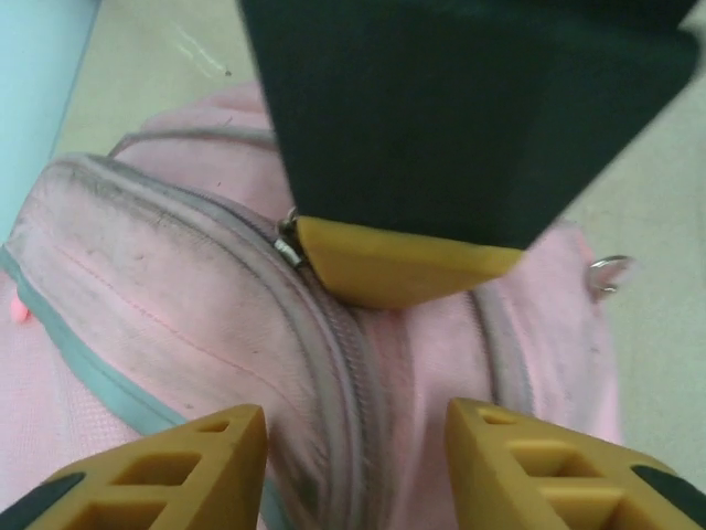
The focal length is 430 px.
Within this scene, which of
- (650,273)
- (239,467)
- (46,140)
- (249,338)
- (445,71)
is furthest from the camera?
(46,140)

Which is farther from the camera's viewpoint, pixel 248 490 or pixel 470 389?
pixel 470 389

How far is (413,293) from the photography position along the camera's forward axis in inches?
3.09

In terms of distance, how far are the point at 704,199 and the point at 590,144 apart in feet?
0.609

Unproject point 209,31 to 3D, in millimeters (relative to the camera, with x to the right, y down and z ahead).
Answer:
(-137, -226, 418)

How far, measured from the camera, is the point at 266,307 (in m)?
0.095

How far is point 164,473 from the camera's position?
7.3cm

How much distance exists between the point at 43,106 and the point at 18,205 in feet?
0.462

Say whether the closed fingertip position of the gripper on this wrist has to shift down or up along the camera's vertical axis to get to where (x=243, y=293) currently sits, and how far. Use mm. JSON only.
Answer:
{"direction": "up", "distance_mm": 27}

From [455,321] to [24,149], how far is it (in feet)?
2.046

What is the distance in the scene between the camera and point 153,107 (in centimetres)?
41.9

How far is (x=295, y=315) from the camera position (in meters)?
0.090

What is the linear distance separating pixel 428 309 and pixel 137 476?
0.220ft

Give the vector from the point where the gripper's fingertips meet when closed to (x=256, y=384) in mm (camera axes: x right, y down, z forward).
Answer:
(-21, -7, 2)

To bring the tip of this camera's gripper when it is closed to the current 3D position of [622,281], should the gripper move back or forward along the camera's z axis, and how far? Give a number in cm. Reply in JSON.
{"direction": "forward", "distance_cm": 9.6}

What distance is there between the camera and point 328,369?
0.285 ft

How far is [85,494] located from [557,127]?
7.9cm

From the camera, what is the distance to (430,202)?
60 millimetres

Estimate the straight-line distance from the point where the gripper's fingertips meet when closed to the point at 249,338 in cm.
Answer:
2.9

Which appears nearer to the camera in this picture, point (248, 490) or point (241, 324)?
point (248, 490)

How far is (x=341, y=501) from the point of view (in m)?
0.084

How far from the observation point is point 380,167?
0.056 m

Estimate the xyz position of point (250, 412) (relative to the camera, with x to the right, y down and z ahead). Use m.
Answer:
(-0.019, 0.029, 0.084)

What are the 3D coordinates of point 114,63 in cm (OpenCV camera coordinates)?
(-26.8, -22.7, 48.6)

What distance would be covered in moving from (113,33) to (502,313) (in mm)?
593

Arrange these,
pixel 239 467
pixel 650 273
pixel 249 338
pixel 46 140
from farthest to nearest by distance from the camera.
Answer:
pixel 46 140, pixel 650 273, pixel 249 338, pixel 239 467
